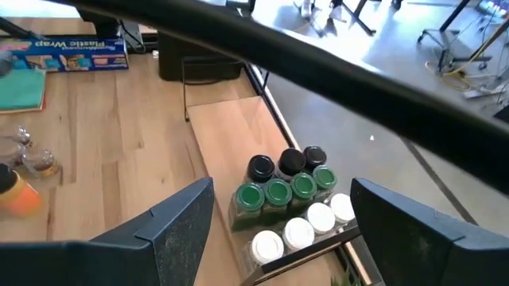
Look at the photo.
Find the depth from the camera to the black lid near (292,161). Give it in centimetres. 43.4
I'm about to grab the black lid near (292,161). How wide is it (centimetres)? 4.1
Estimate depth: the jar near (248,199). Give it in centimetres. 38.3
